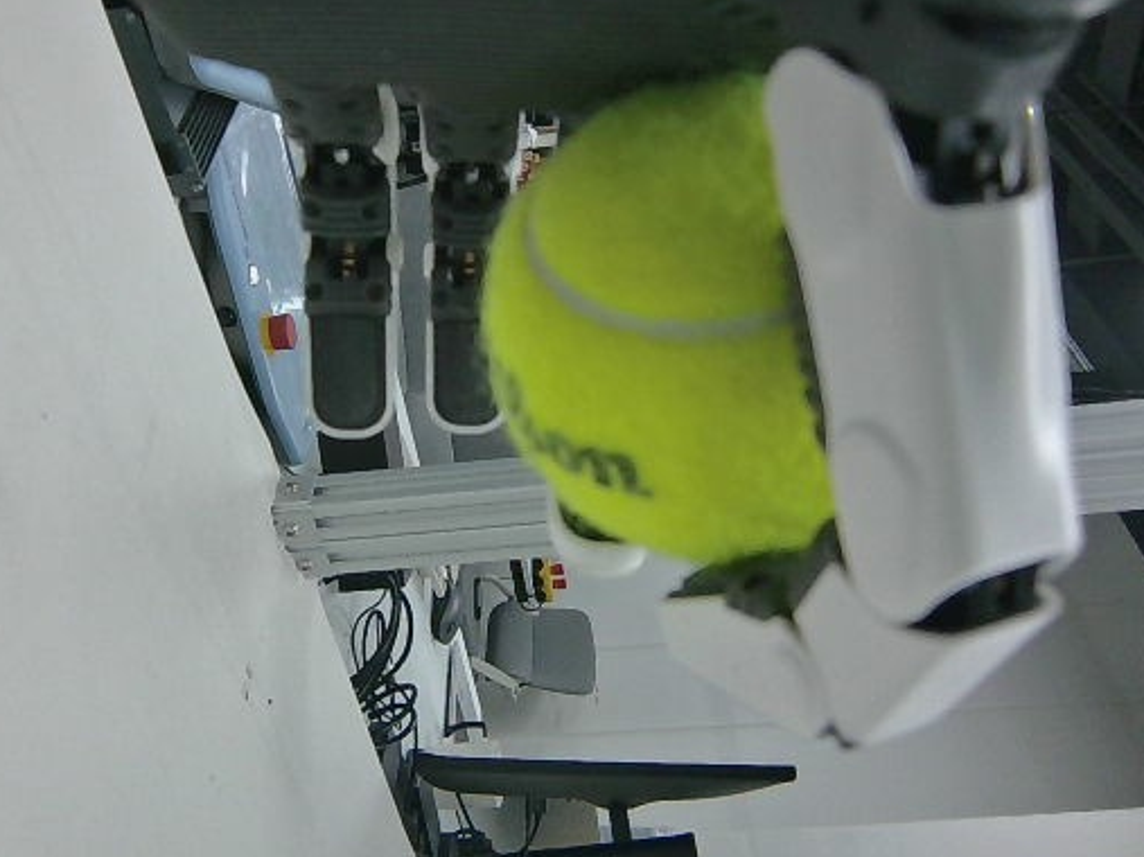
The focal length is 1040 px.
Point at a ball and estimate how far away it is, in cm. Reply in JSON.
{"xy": [669, 316], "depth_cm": 9.9}
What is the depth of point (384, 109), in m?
0.15
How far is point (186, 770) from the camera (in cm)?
49.1
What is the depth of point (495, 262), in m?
0.11
